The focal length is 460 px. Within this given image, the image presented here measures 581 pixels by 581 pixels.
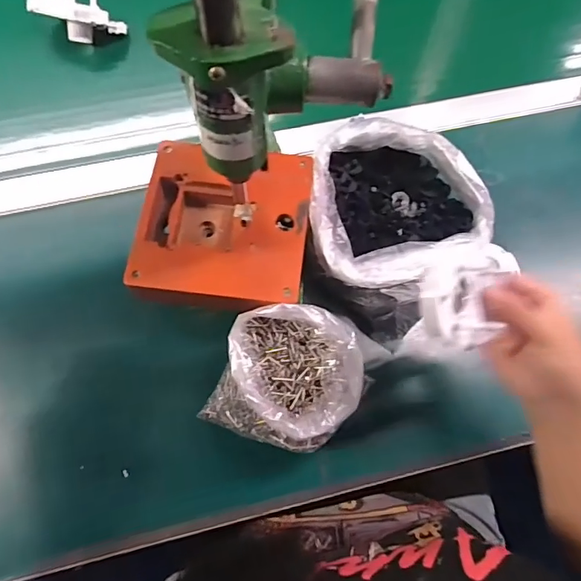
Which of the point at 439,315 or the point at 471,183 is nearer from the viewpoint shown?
the point at 439,315

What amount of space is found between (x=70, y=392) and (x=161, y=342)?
0.091m

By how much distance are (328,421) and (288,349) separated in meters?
0.077

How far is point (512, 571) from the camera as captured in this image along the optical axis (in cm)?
26.2

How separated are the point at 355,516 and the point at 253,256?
24.9cm

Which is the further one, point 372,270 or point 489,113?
point 489,113

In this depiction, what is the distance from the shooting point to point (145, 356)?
433 mm

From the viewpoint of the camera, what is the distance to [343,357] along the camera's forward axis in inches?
14.92

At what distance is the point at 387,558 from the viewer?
0.951 feet

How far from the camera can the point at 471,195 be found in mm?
475

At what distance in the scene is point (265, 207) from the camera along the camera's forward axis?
0.427 meters

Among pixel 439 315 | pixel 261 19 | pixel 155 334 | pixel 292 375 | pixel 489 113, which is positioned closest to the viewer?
pixel 261 19

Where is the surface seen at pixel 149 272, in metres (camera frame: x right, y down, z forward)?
(-0.123, -0.016, 0.401)

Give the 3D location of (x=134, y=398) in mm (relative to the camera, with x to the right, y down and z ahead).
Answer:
(-144, 100, 425)

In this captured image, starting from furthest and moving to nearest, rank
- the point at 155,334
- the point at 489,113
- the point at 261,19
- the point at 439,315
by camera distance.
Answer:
1. the point at 489,113
2. the point at 155,334
3. the point at 439,315
4. the point at 261,19

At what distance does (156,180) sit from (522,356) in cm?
34.3

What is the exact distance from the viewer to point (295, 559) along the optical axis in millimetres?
309

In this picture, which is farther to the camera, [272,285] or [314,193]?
[314,193]

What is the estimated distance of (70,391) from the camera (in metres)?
0.423

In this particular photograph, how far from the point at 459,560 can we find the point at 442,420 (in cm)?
18.3

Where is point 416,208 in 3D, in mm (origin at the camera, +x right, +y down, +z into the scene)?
(136, -89, 497)

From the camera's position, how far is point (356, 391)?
14.47 inches

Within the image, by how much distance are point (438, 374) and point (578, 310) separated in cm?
16.1
